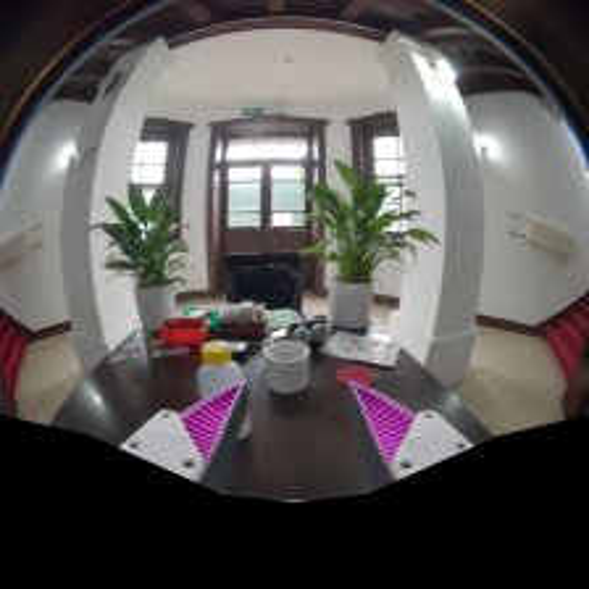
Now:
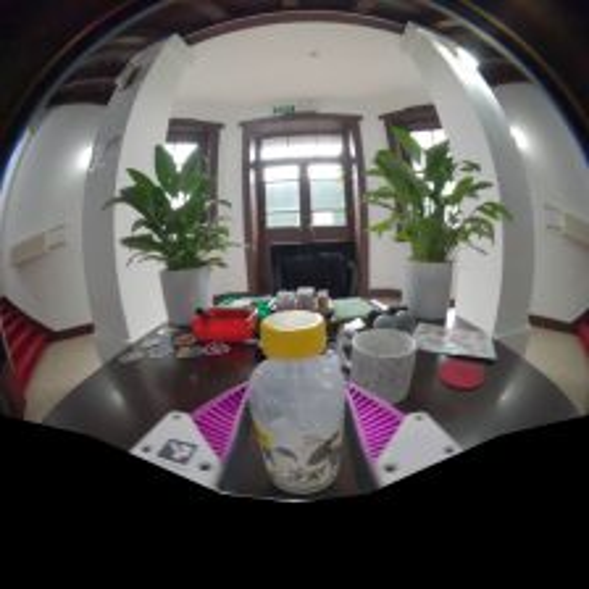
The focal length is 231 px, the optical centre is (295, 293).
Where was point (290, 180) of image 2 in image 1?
[253, 180]
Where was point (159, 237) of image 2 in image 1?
[132, 260]
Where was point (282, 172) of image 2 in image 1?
[246, 172]
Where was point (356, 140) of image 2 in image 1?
[320, 144]
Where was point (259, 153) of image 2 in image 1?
[225, 153]
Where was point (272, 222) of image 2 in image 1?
[233, 221]
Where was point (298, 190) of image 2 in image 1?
[260, 191]
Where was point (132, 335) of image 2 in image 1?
[106, 335]
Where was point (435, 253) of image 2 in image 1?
[356, 275]
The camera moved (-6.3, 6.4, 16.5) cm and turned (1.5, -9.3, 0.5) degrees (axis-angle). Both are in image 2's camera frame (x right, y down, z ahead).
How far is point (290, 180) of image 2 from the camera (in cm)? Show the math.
Match in image 1: (253, 180)
Lens distortion: too large to triangulate
Estimated depth ≈ 336.3 cm
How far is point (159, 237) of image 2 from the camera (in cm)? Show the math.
Match in image 1: (132, 260)
Lens distortion: too large to triangulate
Estimated depth ≈ 54.5 cm
